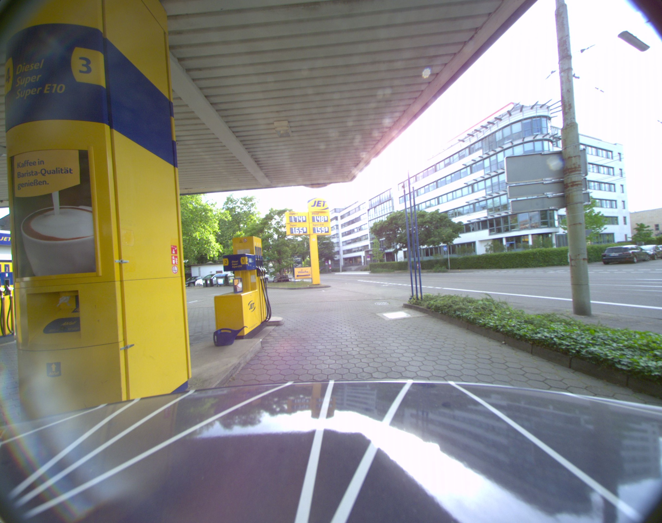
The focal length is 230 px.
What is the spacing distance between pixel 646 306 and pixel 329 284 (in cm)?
1891

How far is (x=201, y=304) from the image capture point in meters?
13.8

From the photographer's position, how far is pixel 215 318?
4.63m

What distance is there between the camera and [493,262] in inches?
1065

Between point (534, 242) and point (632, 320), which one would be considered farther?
point (534, 242)

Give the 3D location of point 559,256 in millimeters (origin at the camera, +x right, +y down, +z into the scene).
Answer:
(22990, -790, 23481)

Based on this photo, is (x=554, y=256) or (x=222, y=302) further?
(x=554, y=256)

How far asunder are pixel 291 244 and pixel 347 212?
51.6m

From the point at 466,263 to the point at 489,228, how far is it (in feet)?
31.6

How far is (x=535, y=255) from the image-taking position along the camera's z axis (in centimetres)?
2406

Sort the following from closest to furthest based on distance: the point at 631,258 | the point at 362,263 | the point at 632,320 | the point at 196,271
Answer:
1. the point at 632,320
2. the point at 631,258
3. the point at 196,271
4. the point at 362,263

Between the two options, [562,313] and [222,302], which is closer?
[222,302]

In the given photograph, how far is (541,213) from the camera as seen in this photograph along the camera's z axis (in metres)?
6.22

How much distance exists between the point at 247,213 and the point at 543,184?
60.5 meters

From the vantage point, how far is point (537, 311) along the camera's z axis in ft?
24.1

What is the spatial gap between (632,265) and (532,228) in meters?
12.7

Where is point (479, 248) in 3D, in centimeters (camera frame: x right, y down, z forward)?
(2339, -247, 3702)

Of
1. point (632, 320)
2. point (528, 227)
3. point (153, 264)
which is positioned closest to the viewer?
point (153, 264)

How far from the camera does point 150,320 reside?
2.30 m

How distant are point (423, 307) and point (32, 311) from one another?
785cm

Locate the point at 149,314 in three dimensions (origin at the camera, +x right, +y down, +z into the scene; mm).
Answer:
(-1806, 500, 2298)

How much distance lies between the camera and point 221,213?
1607 inches

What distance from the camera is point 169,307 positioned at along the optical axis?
255 cm
